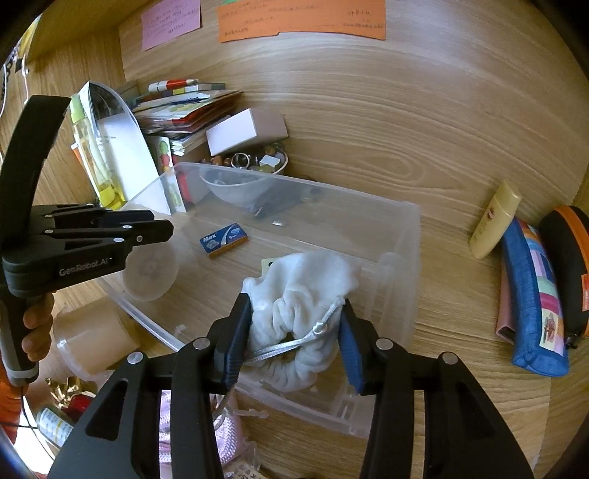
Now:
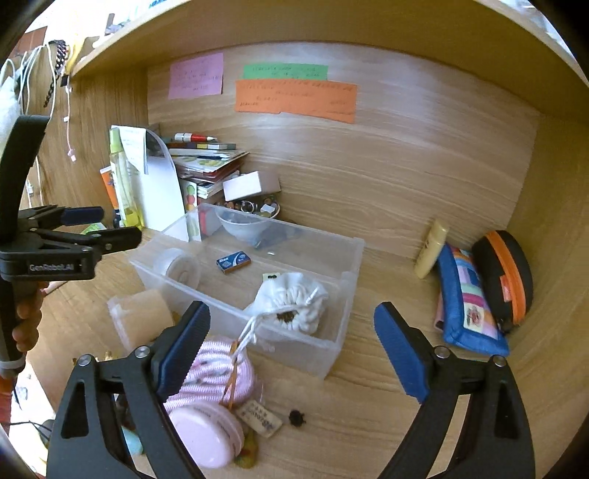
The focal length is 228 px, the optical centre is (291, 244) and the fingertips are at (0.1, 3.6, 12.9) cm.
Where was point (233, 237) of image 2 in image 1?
[226, 204]
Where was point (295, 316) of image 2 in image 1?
[299, 353]
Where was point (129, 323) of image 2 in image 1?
[76, 348]
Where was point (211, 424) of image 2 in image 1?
out of view
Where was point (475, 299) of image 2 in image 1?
[551, 302]
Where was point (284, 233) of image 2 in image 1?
[295, 194]
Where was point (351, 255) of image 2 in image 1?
[397, 228]
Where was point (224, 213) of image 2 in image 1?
[208, 172]
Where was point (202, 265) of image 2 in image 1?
[182, 248]
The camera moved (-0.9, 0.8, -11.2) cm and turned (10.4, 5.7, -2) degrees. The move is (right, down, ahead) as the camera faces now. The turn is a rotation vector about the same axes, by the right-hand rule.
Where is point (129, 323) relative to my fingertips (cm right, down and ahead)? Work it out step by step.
Same point in image 1: (76, 348)
Lens distortion: too large to triangulate
Depth ≈ 17.7 cm
Right of the camera ≈ -16.3 cm
Down from the camera ≈ 7.9 cm
From the fingertips = (right, down, depth) − fingertips = (-16.3, 7.9, 17.7) − (0.1, 3.6, 12.9) = (-16.4, 4.3, 4.8) cm
Between the fingers? no
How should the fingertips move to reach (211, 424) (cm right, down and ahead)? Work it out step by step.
Same point in image 1: out of view, so can't triangulate
Depth ≈ 12.5 cm
Right of the camera ≈ -6.1 cm
Down from the camera ≈ 13.6 cm
From the fingertips = (right, down, depth) − fingertips = (-6.1, 13.6, 12.5) − (0.1, 3.6, 12.9) = (-6.2, 10.0, -0.4) cm
Between the fingers? no
